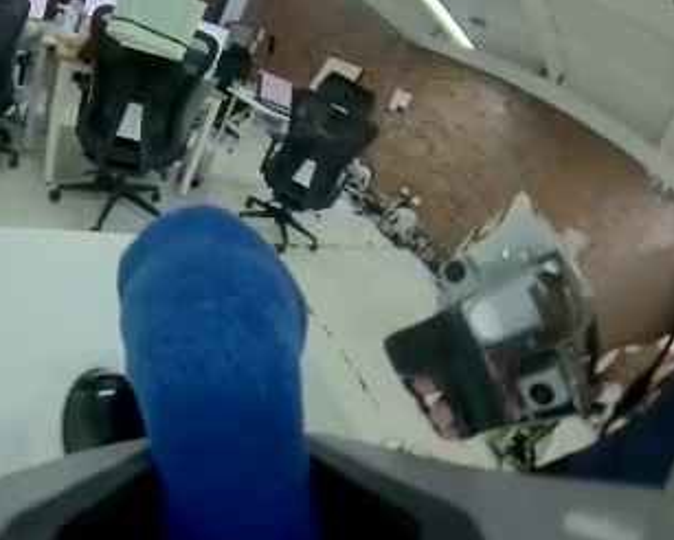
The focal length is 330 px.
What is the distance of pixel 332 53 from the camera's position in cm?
526.3

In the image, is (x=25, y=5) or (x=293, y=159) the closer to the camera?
(x=25, y=5)

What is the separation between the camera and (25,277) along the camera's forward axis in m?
0.211

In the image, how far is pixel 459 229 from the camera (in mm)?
4638

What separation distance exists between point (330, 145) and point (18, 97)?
179.3cm

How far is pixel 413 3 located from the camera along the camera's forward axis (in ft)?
12.542

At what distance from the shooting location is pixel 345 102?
1746mm

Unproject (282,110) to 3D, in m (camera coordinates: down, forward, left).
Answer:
(-1.203, 2.351, 0.356)

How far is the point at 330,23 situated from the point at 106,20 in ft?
17.803

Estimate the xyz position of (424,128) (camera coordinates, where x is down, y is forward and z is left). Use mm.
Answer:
(-2030, 4843, -1354)

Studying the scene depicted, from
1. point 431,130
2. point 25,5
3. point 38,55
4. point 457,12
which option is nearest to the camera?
point 25,5

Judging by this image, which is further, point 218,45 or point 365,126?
point 365,126

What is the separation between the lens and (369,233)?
372.7cm

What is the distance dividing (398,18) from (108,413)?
5495 mm

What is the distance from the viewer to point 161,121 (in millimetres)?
1215

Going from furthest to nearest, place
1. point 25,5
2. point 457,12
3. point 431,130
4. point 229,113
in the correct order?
point 431,130, point 457,12, point 229,113, point 25,5

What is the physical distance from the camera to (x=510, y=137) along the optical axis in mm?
4218

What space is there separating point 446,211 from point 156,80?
4.247m

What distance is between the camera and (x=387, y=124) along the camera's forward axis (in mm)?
5160

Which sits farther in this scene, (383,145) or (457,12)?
(383,145)

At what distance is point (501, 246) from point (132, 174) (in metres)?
1.488

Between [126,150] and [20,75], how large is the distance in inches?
38.81

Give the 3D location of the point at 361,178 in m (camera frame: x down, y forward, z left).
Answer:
(-1.363, 5.071, -0.395)
